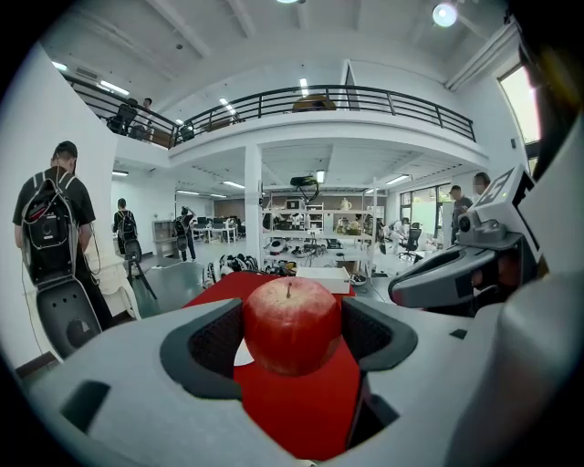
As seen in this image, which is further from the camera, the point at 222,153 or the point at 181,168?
the point at 181,168

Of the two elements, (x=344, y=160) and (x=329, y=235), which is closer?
(x=329, y=235)

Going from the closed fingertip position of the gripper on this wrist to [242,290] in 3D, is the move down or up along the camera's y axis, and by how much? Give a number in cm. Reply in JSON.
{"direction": "down", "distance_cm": 22.8}

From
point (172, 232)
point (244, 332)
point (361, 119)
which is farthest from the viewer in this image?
point (172, 232)

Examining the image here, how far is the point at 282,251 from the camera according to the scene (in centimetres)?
265.1

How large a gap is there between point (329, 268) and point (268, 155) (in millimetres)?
3452

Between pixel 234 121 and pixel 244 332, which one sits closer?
pixel 244 332

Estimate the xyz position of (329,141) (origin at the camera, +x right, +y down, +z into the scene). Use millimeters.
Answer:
(644, -1556, 2098)

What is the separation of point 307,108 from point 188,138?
310.4cm

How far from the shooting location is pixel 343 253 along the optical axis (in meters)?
2.53

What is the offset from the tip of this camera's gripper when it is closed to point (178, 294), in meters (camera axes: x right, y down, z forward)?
(-1.737, 0.900, 1.514)

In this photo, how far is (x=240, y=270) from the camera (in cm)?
204.8

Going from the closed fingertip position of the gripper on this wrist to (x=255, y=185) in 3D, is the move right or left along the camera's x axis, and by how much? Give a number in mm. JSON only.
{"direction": "left", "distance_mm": 656}

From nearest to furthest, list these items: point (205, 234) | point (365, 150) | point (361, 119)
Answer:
1. point (361, 119)
2. point (365, 150)
3. point (205, 234)

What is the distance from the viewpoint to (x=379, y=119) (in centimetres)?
168.9

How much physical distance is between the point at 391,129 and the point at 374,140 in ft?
1.36

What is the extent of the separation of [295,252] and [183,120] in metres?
4.51

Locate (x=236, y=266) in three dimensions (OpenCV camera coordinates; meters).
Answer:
(-0.884, 0.562, 2.054)

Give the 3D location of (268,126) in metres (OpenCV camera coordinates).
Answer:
(-0.415, -1.829, 2.033)

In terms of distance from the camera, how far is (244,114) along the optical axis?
2412 millimetres

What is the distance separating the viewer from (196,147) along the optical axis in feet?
7.86

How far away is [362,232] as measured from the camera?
2425 mm

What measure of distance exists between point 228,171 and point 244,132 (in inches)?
96.15

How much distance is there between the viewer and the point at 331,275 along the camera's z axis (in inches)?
23.81

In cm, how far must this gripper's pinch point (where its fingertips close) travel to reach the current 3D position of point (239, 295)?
56.5

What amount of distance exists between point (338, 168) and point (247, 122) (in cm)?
300.2

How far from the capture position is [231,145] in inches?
88.35
